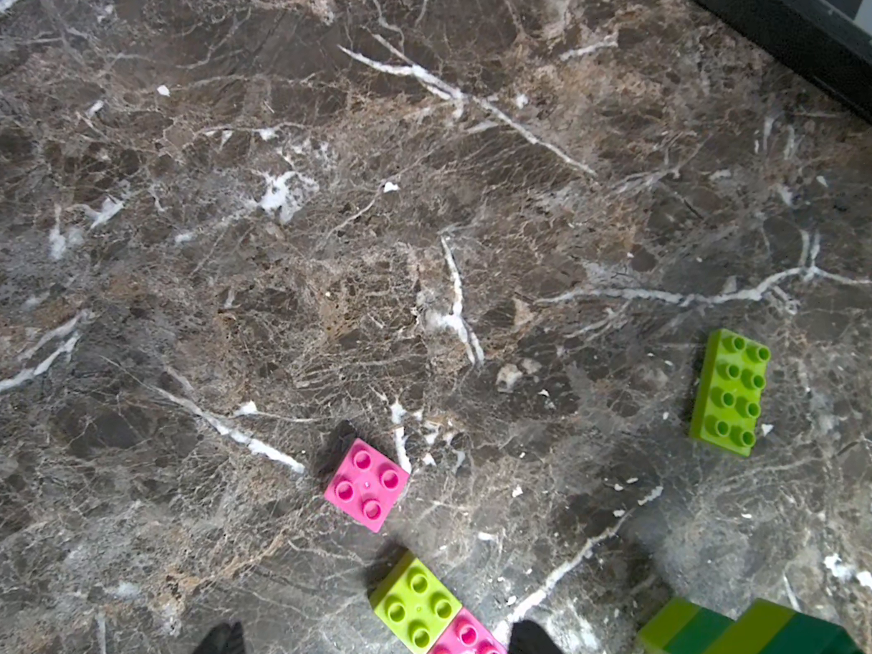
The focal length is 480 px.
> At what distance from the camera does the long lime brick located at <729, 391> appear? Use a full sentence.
The image puts the long lime brick located at <729, 391> at a depth of 27.8 cm.
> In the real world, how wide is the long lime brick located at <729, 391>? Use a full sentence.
Measured across, the long lime brick located at <729, 391> comes to 3.8 cm.
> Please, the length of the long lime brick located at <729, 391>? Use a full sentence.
The estimated length of the long lime brick located at <729, 391> is 6.3 cm.
